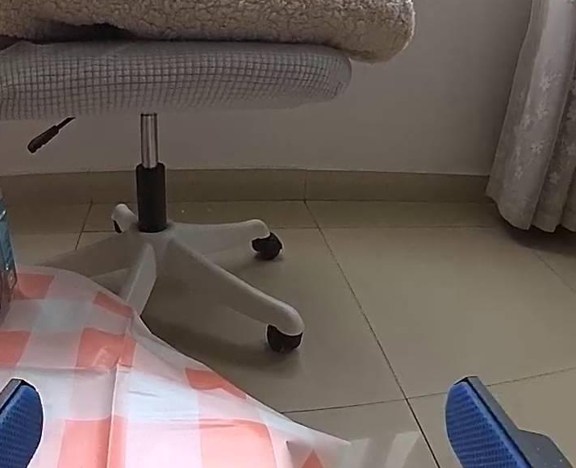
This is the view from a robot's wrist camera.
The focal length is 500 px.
Camera distance of the spot at (261, 66) (cm)? Around 52.7 centimeters.
Between the spot at (261, 66) and the spot at (381, 248), what's the distance (cm)? Around 77.1 centimeters.
I'm wondering how far the spot at (273, 240) is from the spot at (434, 232). Measure in cm. Around 48.3 centimeters.
If I'm looking through this camera, how far away is the spot at (528, 411) (cm)? Around 75.8 centimeters.
Please report the distance between the lens and the spot at (434, 232). Measure in cm. Around 132.4 centimeters.
Is the spot at (502, 302) further away from the camera than the spot at (381, 248)? Nope.
